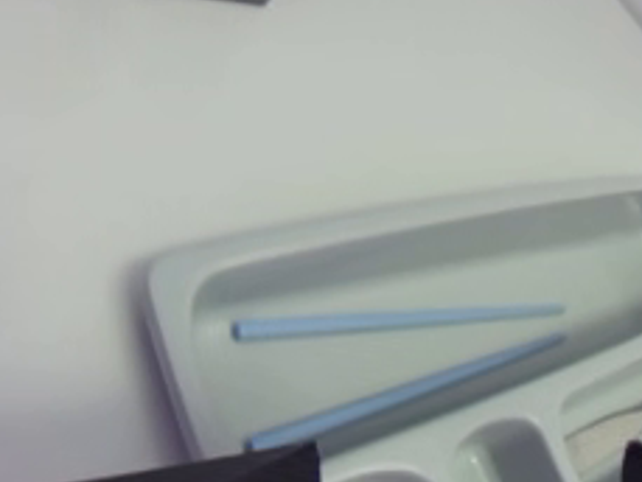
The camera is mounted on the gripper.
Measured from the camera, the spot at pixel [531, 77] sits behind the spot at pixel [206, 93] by 13.3 cm.
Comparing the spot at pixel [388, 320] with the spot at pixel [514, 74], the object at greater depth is the spot at pixel [514, 74].
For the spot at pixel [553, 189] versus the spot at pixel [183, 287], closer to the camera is the spot at pixel [183, 287].
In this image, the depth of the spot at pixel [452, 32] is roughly 41.9 cm.
